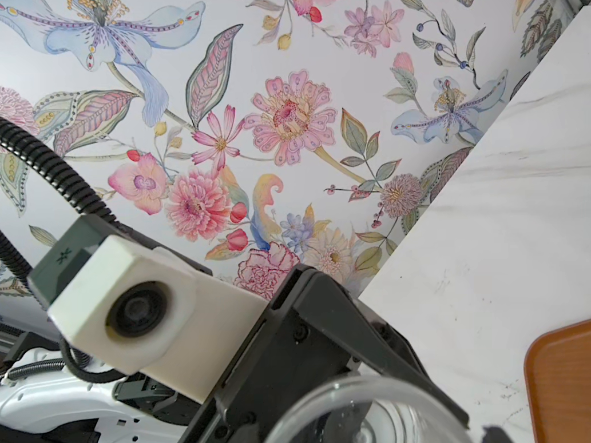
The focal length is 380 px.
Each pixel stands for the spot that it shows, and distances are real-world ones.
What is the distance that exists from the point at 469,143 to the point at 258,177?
1.389 feet

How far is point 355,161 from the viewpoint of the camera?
72.7cm

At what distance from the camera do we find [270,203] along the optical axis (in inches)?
29.15

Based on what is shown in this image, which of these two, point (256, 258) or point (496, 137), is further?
point (256, 258)

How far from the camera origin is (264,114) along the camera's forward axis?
0.681m

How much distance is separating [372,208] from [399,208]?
61 mm

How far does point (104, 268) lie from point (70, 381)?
0.963 ft

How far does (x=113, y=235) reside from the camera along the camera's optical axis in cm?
13.1

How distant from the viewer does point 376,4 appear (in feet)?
2.071

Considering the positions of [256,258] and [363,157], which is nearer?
[363,157]

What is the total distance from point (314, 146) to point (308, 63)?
12.9 centimetres

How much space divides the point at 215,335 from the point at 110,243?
0.199ft

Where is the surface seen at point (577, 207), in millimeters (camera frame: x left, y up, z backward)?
(-352, 17, -422)

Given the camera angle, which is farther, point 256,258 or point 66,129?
point 256,258

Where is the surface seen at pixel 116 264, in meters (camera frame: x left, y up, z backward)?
(0.050, -0.012, -0.124)

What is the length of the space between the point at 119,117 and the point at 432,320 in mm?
562

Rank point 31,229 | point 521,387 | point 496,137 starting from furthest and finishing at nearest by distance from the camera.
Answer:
point 31,229
point 496,137
point 521,387

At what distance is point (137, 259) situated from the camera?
0.127 meters

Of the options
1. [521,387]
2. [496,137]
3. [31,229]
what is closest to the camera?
[521,387]

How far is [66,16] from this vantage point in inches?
23.96

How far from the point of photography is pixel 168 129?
67.5 cm

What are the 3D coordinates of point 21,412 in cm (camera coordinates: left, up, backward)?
(22.9, -15.6, -37.7)

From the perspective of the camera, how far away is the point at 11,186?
2.252 ft
